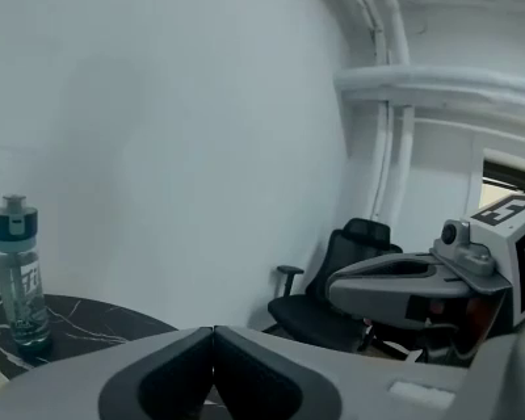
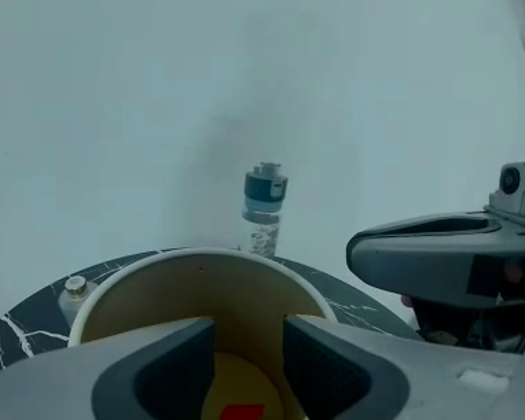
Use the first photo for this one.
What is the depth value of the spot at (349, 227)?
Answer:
151.4 centimeters
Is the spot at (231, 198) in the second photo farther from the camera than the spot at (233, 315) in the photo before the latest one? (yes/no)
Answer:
no
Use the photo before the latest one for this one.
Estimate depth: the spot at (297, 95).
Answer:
108.0 centimeters
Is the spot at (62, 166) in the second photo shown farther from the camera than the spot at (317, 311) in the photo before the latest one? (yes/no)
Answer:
no
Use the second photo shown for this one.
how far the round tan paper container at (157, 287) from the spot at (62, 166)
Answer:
64.1 centimeters
